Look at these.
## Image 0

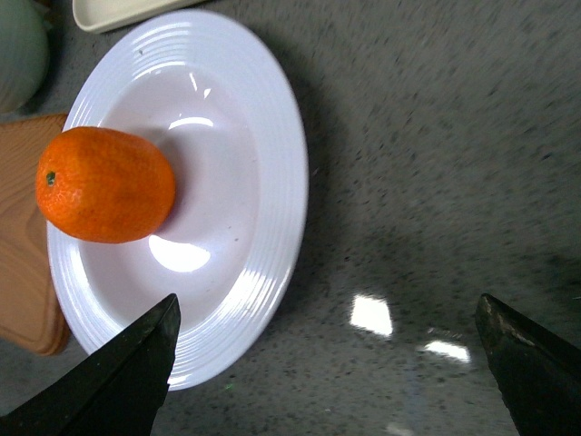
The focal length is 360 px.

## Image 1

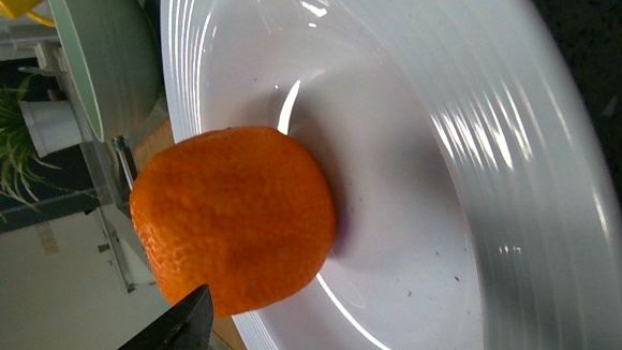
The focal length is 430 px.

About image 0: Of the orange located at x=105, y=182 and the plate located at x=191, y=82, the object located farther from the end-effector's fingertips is the plate.
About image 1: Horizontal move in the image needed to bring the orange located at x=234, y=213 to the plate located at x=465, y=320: right.
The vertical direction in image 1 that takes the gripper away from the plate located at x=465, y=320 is up.
